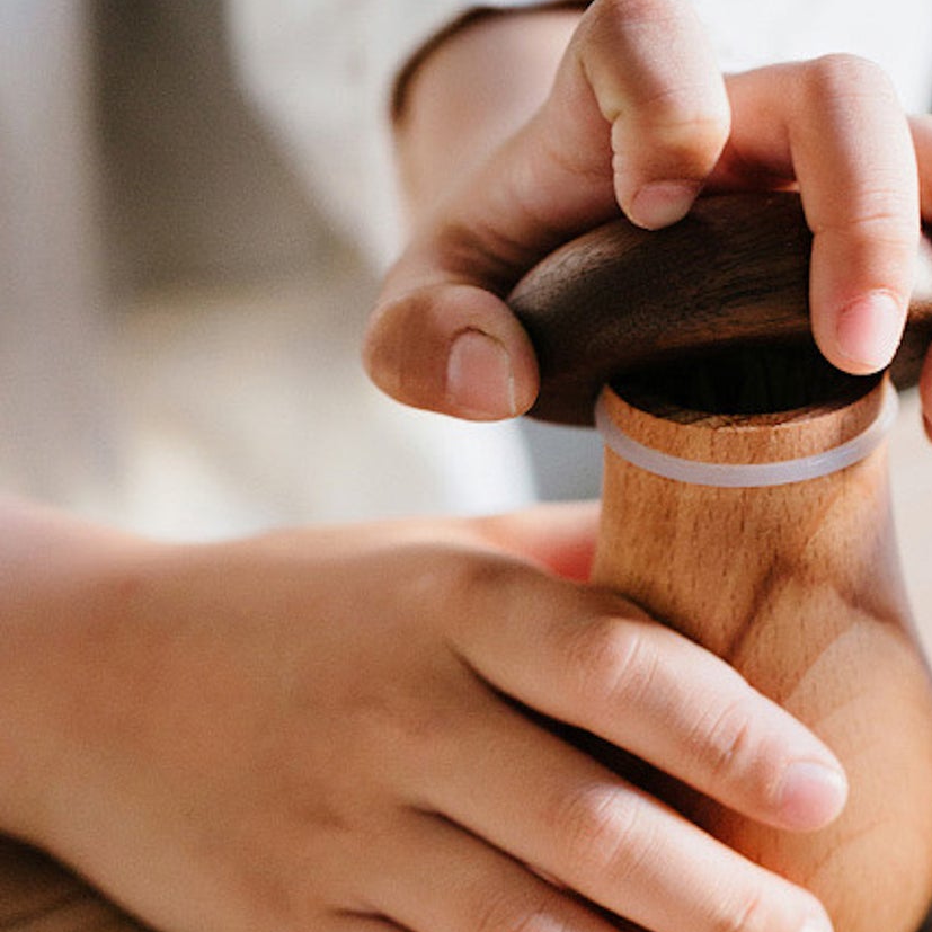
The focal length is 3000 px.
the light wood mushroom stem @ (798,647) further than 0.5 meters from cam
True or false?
False
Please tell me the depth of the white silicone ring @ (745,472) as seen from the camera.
35 centimeters
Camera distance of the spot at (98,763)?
40 centimeters
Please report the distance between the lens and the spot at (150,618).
41 centimeters
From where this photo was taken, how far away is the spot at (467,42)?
50 centimeters
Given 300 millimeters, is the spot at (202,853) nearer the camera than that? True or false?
False
